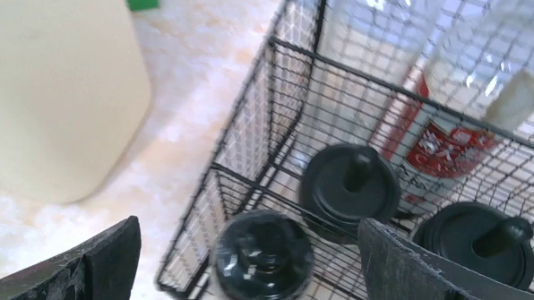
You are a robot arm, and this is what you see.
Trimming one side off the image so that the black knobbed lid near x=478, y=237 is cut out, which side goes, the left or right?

right

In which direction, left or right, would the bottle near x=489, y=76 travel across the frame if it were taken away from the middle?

right

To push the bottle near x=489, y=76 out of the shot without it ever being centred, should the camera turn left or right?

left

